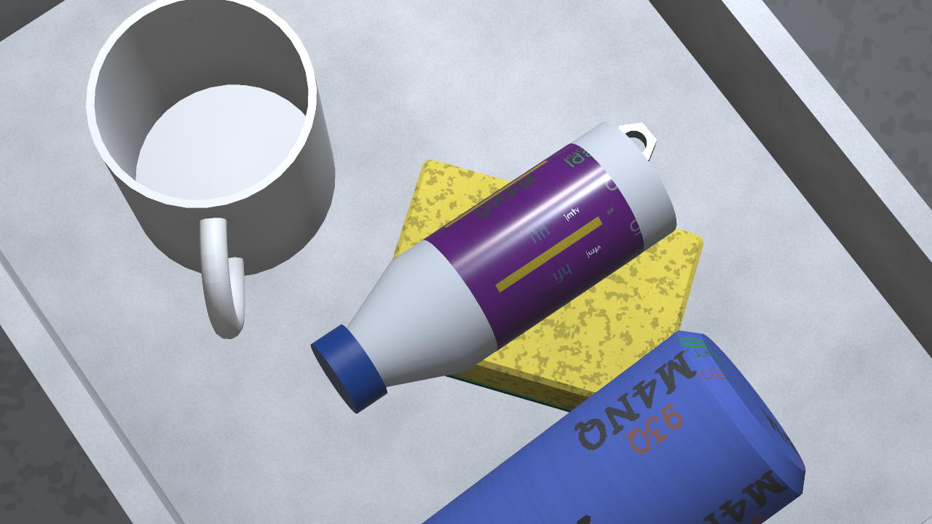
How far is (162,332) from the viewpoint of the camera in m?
0.82

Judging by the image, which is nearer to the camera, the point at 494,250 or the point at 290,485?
the point at 494,250

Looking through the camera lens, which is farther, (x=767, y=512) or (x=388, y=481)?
(x=388, y=481)

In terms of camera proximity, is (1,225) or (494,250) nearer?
(494,250)

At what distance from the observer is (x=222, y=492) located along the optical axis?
2.626 feet

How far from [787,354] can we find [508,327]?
13.5 cm

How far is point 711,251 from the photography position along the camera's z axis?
2.704 feet

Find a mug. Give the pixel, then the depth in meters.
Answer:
(213, 137), 0.835 meters

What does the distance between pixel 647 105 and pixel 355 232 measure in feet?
0.43

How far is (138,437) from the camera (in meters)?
0.81

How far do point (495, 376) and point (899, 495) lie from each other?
164 mm

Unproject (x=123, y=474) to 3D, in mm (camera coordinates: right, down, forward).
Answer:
(-121, 75, 730)

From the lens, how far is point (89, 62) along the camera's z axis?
84.8 cm

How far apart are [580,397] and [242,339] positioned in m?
0.14

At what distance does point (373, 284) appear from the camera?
0.82 metres

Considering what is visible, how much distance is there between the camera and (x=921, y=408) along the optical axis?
0.81 m

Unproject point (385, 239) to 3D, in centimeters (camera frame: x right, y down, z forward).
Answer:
(-3.2, -0.9, 82.7)

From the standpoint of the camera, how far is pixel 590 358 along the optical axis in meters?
0.77
